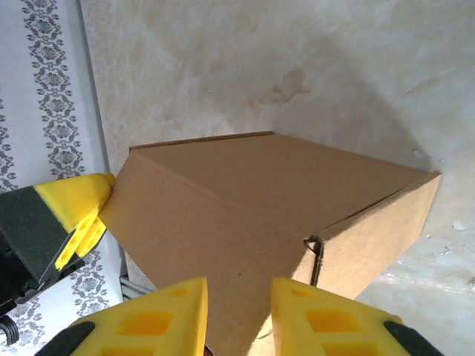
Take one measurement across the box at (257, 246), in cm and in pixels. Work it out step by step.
Actual span ≈ 18.0 cm
Opposite edges: (103, 209), (377, 275)
Span in the image = √((377 - 103)² + (275 - 209)²) = 282 px
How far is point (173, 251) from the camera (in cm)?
14.4
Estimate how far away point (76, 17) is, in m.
0.70
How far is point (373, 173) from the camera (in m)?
0.19
